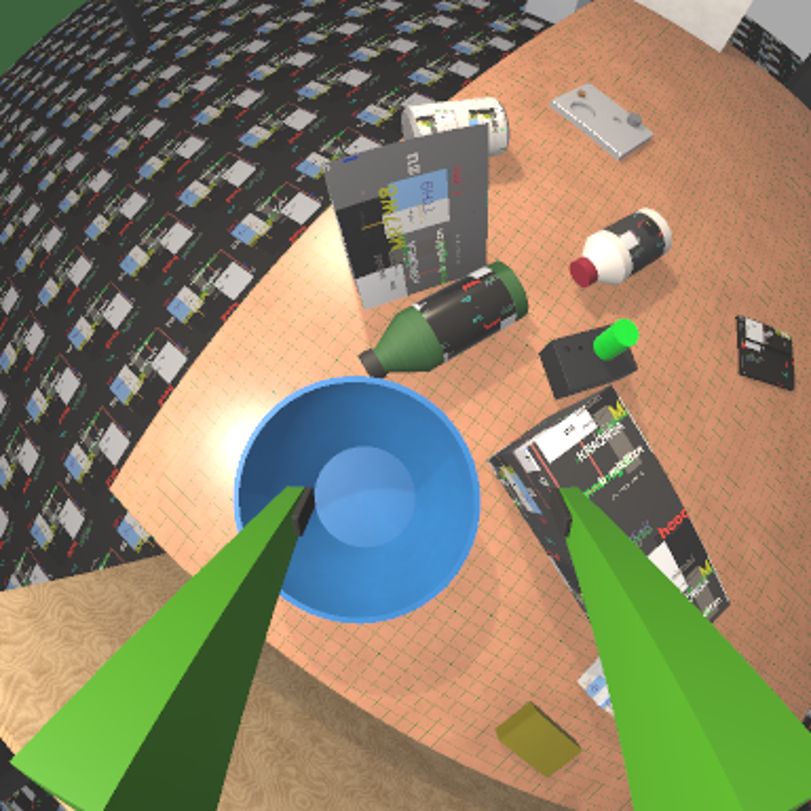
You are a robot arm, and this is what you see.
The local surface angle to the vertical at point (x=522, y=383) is 90 degrees.
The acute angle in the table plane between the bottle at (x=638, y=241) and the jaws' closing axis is 33 degrees.
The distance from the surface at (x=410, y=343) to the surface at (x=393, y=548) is 180mm.
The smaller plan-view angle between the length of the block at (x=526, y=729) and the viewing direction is 39 degrees.
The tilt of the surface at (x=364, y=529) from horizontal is 0 degrees.
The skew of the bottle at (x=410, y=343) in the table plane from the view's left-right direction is 31 degrees.
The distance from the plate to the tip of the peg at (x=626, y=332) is 44mm.
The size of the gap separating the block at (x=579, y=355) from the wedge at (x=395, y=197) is 103mm.
